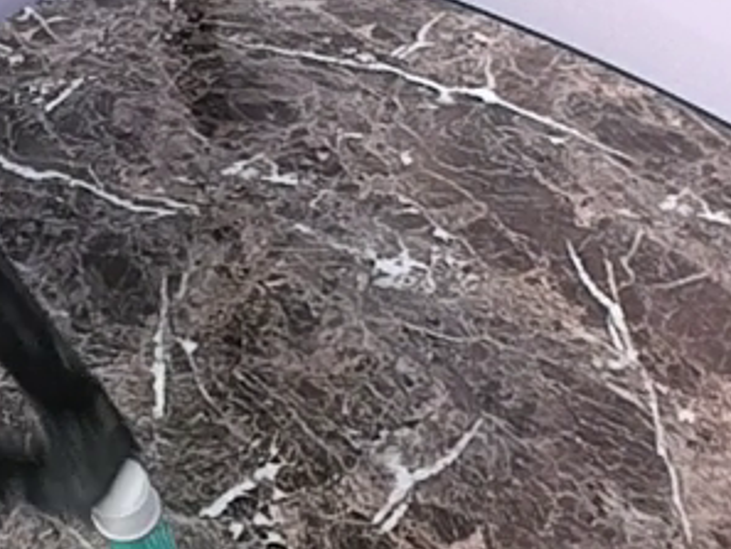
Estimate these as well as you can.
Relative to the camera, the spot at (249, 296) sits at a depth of 41.3 centimeters.
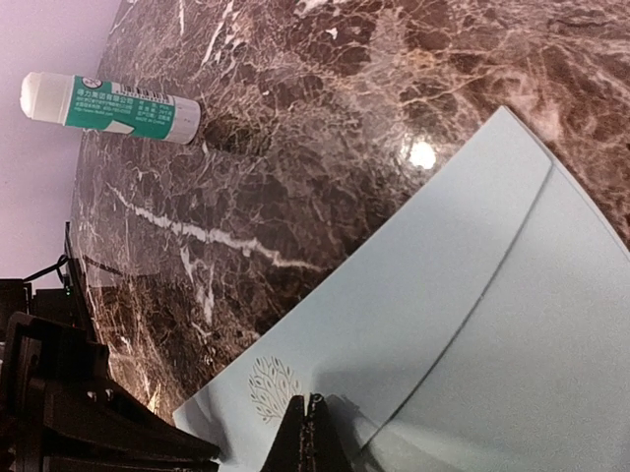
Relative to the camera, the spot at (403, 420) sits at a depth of 7.8 centimeters.
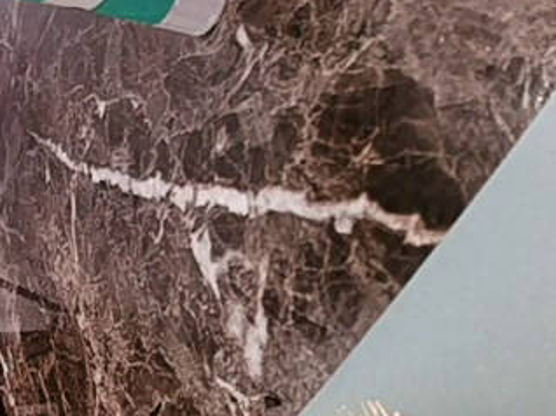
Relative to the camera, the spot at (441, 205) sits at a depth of 9.5 centimeters.
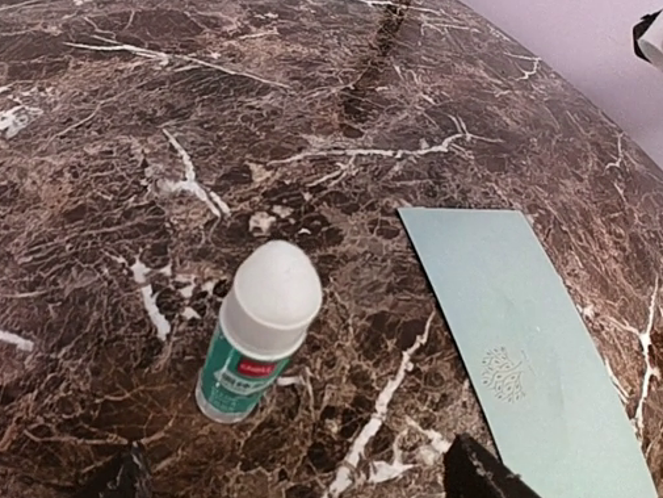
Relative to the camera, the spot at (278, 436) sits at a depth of 16.2 centimeters.
